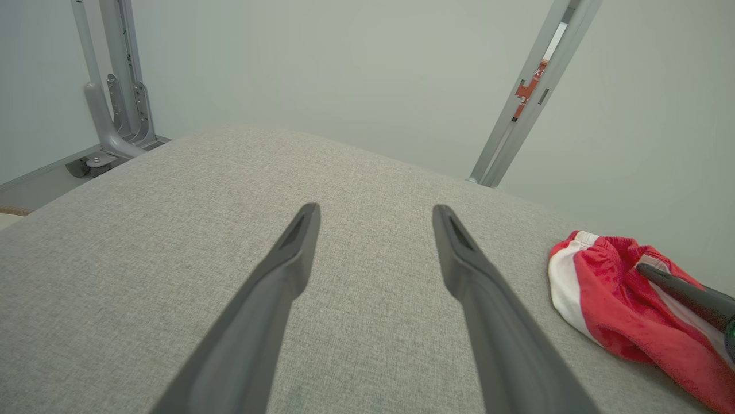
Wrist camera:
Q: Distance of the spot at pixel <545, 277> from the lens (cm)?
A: 28.2 centimeters
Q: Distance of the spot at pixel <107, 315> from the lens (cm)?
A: 17.4 centimeters
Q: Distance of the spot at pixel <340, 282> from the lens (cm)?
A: 22.8 centimeters
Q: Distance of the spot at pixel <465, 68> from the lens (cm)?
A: 63.1 centimeters
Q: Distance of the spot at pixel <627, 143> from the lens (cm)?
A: 63.6 centimeters
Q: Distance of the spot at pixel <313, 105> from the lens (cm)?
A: 74.6 centimeters
